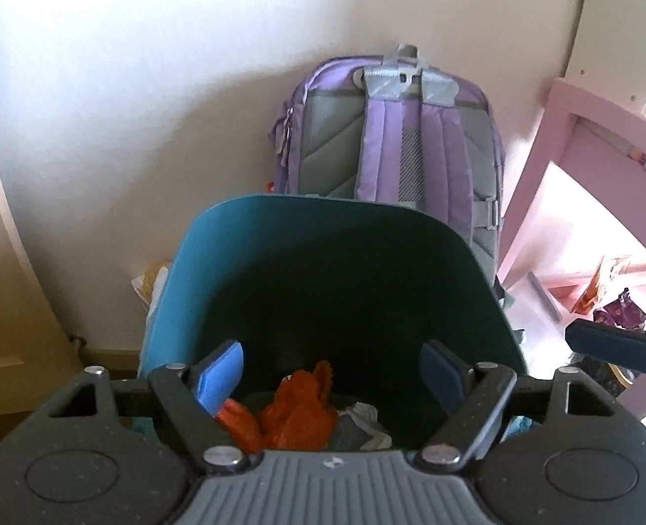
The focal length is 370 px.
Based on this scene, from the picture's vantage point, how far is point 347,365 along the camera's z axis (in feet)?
1.468

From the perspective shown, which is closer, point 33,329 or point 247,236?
point 247,236

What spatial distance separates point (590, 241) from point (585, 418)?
108.2 cm

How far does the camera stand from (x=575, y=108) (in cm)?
47.8

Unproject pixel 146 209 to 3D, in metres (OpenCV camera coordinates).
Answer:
(-0.311, -0.092, 0.593)

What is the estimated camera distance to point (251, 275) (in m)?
0.357

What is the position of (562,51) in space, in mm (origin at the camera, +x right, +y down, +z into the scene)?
(441, -389, 495)

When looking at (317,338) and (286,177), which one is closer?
(317,338)

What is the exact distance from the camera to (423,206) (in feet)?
1.603

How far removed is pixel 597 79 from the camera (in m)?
0.442

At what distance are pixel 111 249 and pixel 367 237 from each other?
1.742 ft

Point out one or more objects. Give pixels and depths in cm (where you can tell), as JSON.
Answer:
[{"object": "teal trash bin", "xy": [217, 243], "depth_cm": 30.3}, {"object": "crumpled orange plastic bag", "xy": [300, 410]}, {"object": "pink desk", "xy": [634, 165], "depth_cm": 40.2}, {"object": "whitish wrapper", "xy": [365, 418]}, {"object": "purple backpack", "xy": [391, 139], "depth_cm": 45.3}]

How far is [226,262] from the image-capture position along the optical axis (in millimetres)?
326

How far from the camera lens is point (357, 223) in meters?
0.338

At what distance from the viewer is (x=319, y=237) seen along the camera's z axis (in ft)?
1.133

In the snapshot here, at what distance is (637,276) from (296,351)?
1302 millimetres

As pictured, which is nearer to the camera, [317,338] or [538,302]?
[317,338]

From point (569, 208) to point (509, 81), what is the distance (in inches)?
16.26
